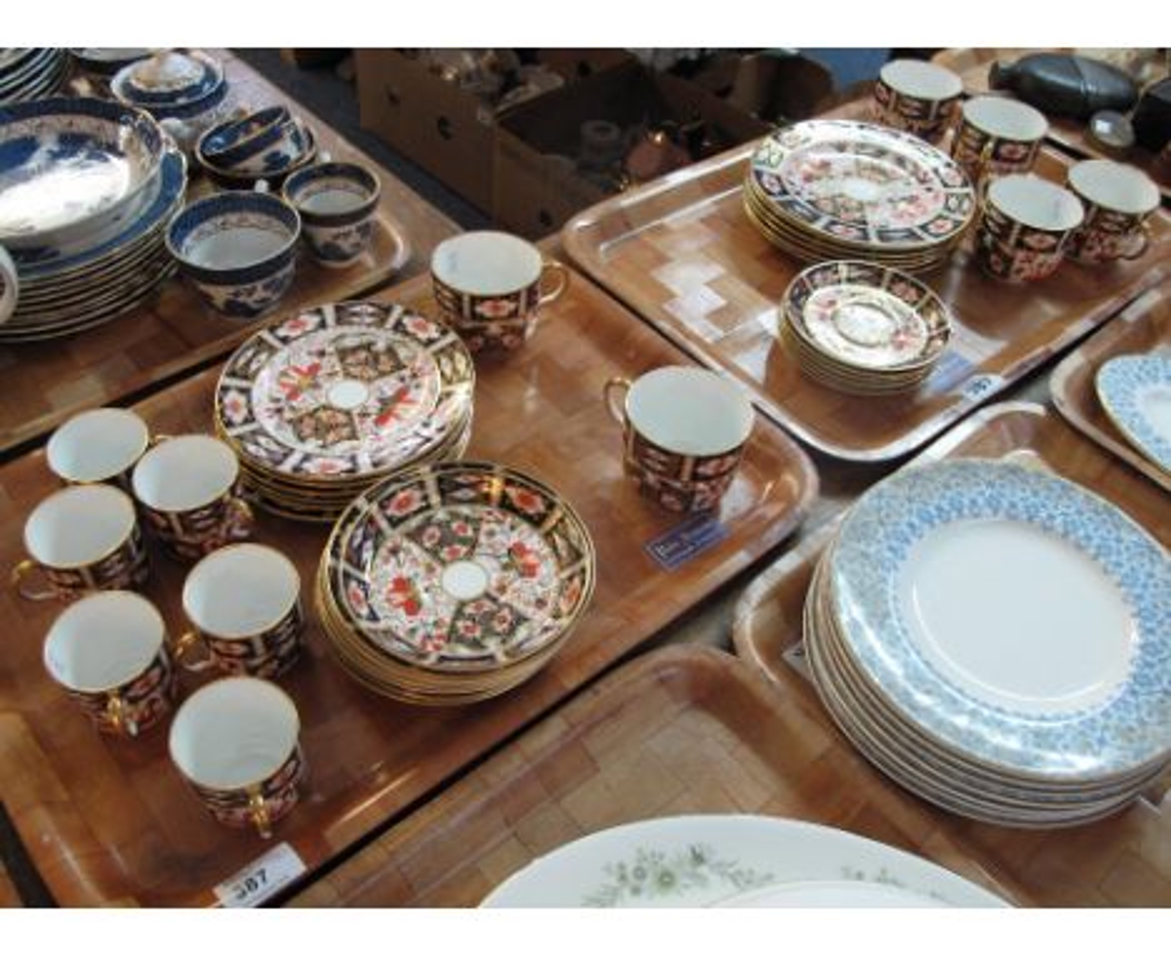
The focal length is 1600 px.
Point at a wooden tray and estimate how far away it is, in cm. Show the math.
Position in the image: (631, 779)
Edges: (296, 899), (841, 749)
Span in the image = √((841 − 296)² + (899 − 749)²) = 565 px
Physical span ≈ 28.8 cm
Distance from the camera = focal length × physical span ÷ span in the image = 1600 × 28.8 ÷ 565 = 81.6 cm
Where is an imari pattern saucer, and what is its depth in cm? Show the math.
Position in the image: (459, 569)
Edges: (324, 569), (594, 569)
Span in the image = 594 − 324 = 270 px
Physical span ≈ 14.7 cm
Distance from the camera = focal length × physical span ÷ span in the image = 1600 × 14.7 ÷ 270 = 87.1 cm
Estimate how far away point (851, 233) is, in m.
1.098
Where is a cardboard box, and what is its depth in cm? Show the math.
Position in the image: (559, 133)
Edges: (496, 181), (706, 91)
Span in the image = √((706 − 496)² + (181 − 91)²) = 228 px
Physical span ≈ 22.9 cm
Distance from the camera = focal length × physical span ÷ span in the image = 1600 × 22.9 ÷ 228 = 160.7 cm
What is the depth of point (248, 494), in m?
0.902
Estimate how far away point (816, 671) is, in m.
0.843
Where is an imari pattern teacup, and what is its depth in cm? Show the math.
Position in the image: (241, 752)
Edges: (216, 681), (268, 837)
Span in the image = √((268 − 216)² + (837 − 681)²) = 164 px
Physical span ≈ 8.0 cm
Distance from the camera = focal length × physical span ÷ span in the image = 1600 × 8.0 ÷ 164 = 78.0 cm
